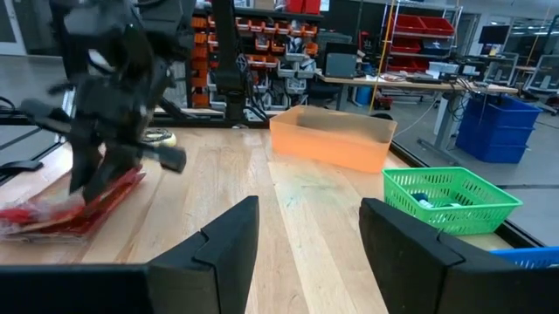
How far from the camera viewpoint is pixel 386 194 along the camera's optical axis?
1.449 feet

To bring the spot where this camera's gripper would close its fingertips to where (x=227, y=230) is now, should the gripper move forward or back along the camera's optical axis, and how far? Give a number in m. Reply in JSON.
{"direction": "back", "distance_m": 0.034}

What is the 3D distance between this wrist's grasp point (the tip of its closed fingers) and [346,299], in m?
0.229

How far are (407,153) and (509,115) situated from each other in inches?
106.09

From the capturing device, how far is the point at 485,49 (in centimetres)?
367.2

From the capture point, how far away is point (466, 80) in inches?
103.93

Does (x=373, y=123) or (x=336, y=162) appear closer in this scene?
(x=336, y=162)

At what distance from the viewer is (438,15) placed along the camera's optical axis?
391.6cm

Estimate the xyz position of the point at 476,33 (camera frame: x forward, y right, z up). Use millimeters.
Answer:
(4058, 2837, 1813)

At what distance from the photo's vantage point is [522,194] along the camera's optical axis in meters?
2.276

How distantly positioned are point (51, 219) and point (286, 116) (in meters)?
0.508

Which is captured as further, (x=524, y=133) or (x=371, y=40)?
(x=371, y=40)

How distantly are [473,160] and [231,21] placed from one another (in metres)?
3.085

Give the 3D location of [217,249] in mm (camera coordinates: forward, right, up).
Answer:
(64, -14, -21)

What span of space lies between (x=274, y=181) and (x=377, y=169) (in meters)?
0.208

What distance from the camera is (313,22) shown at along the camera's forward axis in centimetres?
228.7

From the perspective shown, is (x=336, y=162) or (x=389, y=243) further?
(x=336, y=162)

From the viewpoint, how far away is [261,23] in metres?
2.268

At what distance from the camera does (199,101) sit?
2.717m

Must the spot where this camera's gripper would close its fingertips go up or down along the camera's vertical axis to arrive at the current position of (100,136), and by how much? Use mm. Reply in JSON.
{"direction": "up", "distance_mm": 43}

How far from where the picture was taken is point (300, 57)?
2307 millimetres

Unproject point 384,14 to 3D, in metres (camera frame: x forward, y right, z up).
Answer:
(3.443, 1.271, 1.769)

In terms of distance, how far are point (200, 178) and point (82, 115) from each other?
0.736 ft

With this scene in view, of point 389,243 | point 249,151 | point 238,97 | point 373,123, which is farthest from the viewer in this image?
point 238,97

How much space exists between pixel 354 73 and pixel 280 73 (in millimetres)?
611

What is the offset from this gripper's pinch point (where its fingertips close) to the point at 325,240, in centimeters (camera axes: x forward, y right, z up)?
(26.2, 4.7, -9.0)

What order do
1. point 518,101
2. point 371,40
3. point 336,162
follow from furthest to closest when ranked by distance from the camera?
point 371,40 > point 518,101 > point 336,162
